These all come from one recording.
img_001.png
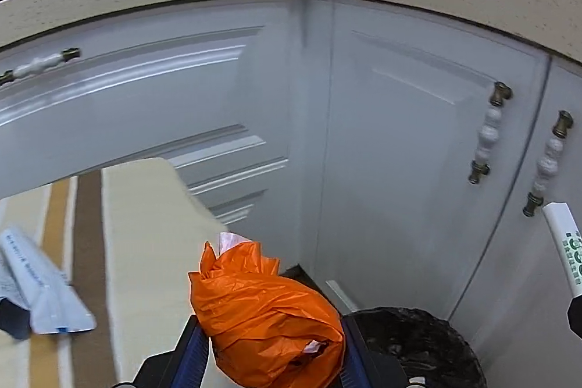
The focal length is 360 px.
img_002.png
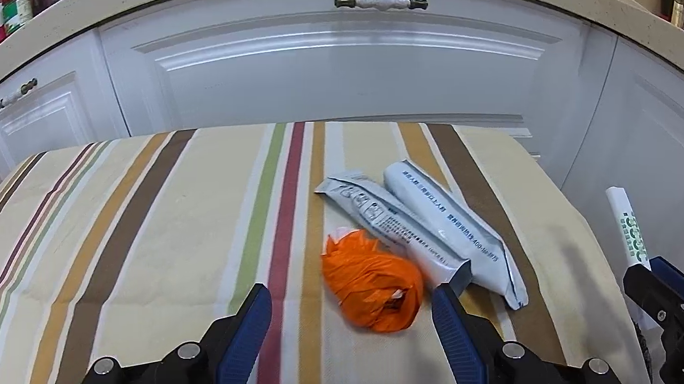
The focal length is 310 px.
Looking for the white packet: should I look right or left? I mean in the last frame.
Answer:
right
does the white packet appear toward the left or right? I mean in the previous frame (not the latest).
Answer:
left
